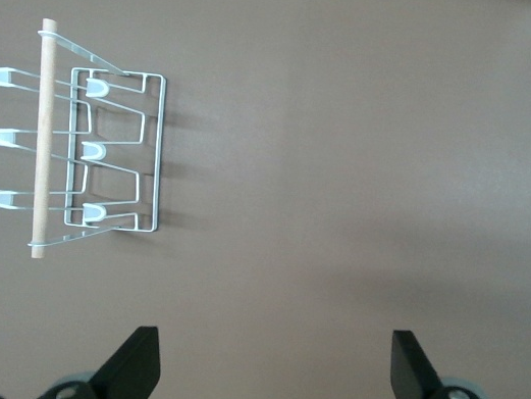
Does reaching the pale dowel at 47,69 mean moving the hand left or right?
left
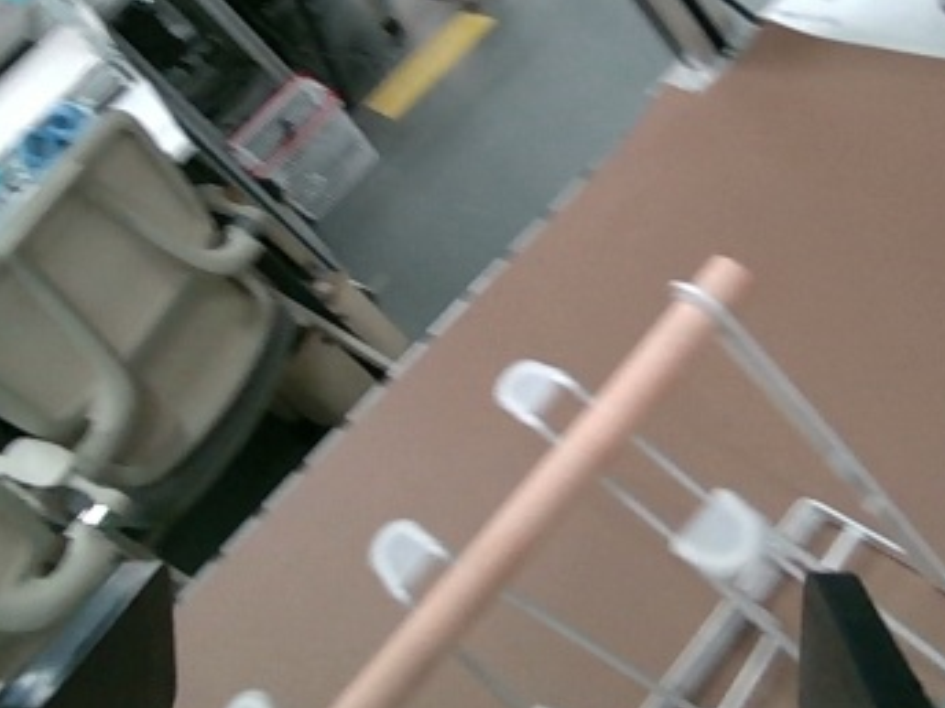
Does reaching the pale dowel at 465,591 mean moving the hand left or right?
left
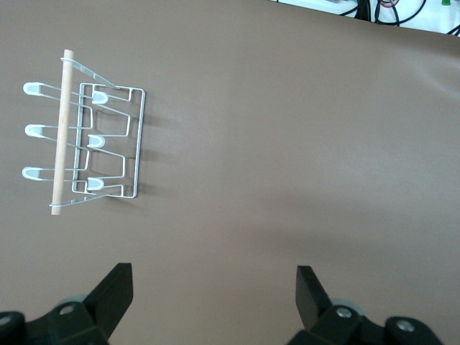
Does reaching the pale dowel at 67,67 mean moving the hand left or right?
left
